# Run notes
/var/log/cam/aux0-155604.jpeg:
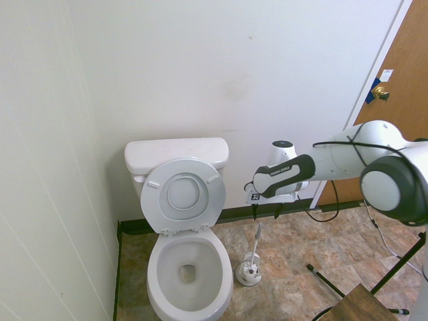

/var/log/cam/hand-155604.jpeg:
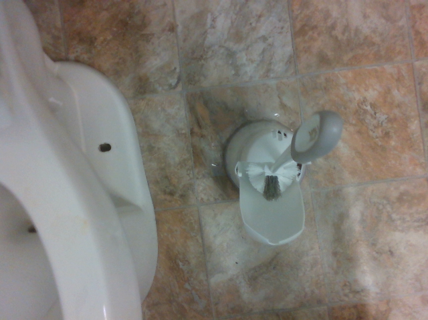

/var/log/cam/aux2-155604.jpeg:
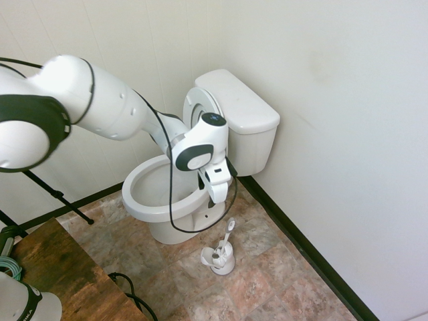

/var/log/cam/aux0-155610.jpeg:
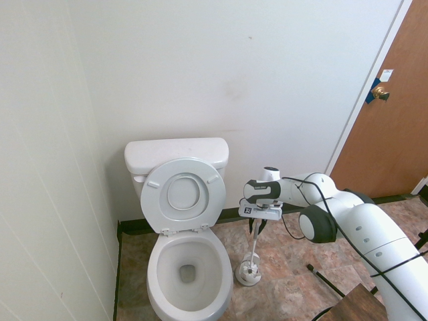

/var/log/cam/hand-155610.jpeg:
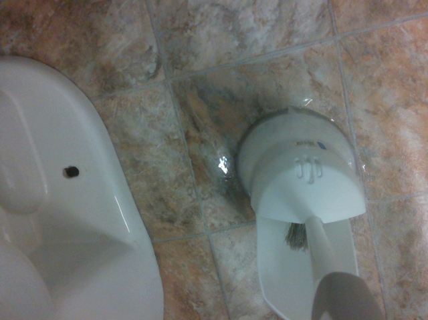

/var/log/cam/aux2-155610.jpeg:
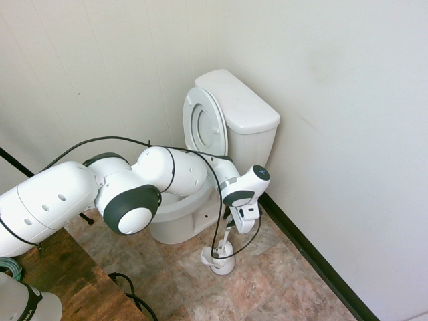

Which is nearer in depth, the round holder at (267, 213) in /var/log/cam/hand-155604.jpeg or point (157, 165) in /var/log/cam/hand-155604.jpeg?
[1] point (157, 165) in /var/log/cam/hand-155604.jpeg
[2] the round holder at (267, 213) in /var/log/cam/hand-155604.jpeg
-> [2] the round holder at (267, 213) in /var/log/cam/hand-155604.jpeg
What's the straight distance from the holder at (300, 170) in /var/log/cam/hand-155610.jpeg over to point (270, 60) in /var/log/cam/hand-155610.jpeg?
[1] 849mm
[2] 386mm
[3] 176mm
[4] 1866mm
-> [3] 176mm
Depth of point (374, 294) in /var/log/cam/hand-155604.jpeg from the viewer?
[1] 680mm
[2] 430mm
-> [1] 680mm
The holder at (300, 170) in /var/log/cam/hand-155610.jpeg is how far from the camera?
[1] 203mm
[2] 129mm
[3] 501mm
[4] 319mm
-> [4] 319mm
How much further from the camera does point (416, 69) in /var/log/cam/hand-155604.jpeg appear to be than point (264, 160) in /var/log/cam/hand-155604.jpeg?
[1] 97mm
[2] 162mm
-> [2] 162mm
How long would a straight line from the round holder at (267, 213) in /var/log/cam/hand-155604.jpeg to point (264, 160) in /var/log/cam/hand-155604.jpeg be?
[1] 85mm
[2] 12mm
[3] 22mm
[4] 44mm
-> [1] 85mm
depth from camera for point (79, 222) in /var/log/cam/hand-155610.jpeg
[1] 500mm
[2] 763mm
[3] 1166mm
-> [1] 500mm
